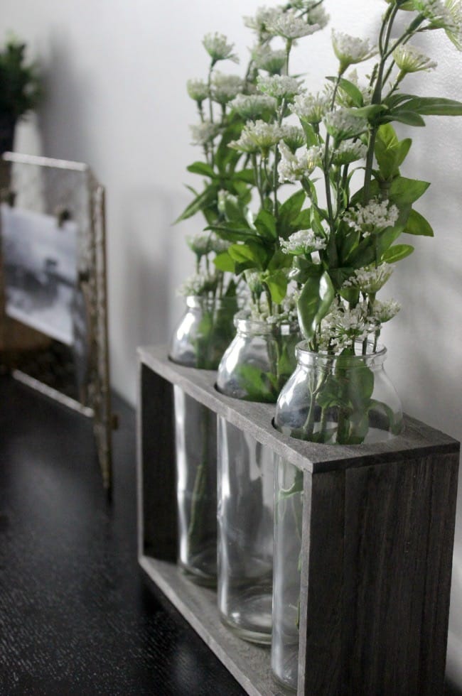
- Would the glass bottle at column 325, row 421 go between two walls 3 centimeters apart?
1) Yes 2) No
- 2
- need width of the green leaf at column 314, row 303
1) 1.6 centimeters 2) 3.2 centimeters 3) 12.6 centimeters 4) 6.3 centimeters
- 1
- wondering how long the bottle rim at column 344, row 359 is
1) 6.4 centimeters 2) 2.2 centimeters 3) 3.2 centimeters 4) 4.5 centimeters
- 4
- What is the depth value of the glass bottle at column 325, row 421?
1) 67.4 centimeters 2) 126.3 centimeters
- 1
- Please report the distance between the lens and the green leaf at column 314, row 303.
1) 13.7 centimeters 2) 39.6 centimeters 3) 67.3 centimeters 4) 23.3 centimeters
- 3
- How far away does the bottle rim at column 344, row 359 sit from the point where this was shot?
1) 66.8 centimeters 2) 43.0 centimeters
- 1
